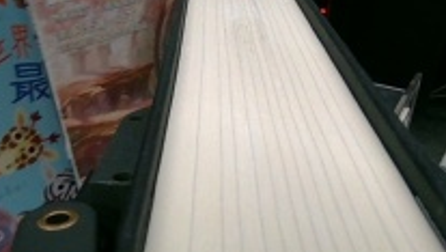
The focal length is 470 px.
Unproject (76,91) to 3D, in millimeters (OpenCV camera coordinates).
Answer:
(-87, -20, 275)

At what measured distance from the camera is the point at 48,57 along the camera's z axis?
0.26m

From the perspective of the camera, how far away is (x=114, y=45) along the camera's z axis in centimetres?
28.4

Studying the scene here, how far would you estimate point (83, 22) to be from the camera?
0.27 metres

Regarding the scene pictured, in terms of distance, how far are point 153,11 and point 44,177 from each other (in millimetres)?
146

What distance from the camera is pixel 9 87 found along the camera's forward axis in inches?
11.74

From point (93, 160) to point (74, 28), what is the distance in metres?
0.08

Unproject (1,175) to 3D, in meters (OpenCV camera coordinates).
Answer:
(-0.151, 0.034, 0.313)

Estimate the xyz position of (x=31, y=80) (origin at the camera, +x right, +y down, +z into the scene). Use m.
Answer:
(-0.127, -0.030, 0.307)

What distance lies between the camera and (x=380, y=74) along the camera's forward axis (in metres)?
1.86

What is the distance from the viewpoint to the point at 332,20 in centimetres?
204.3

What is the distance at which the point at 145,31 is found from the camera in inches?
11.63

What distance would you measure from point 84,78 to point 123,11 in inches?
1.84

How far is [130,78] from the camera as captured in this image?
297 millimetres

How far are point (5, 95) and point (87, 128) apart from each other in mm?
62

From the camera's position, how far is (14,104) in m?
0.30
